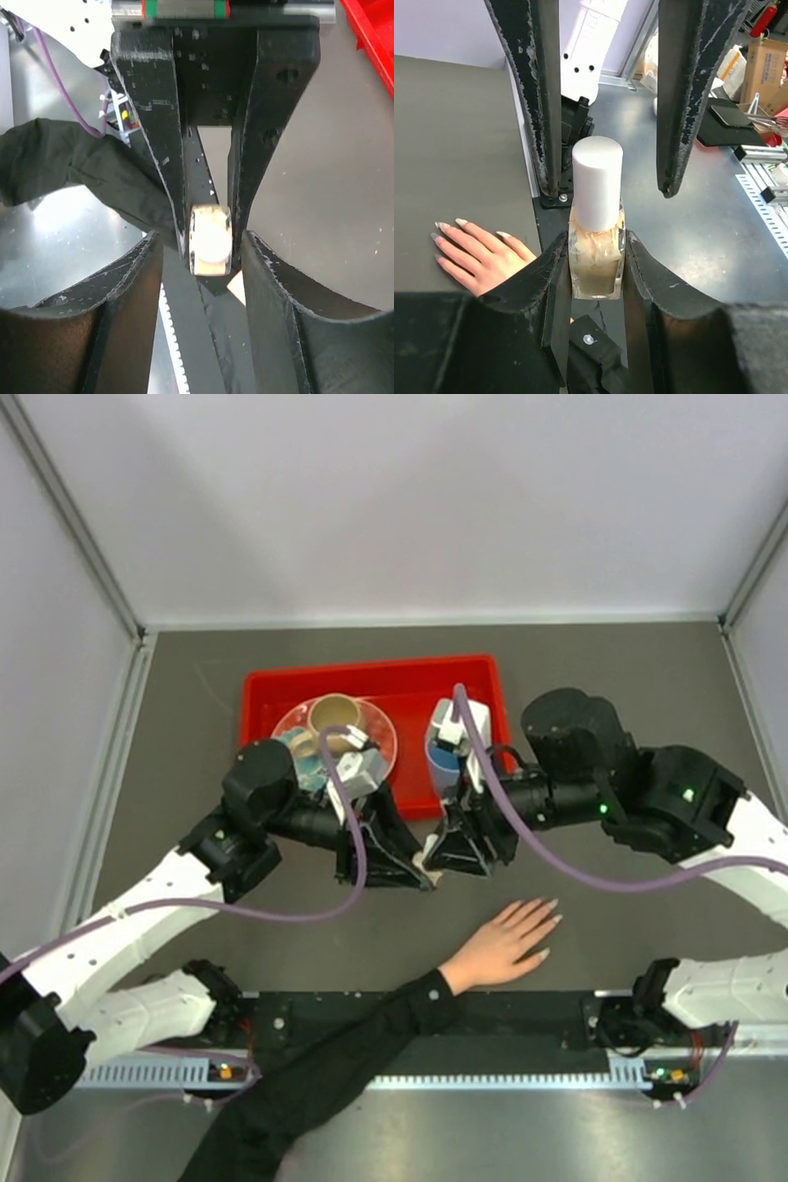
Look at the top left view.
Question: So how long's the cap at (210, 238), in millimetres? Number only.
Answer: 35

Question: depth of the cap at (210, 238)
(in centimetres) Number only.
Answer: 15.6

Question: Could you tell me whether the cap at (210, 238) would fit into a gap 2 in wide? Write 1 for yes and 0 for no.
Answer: 1

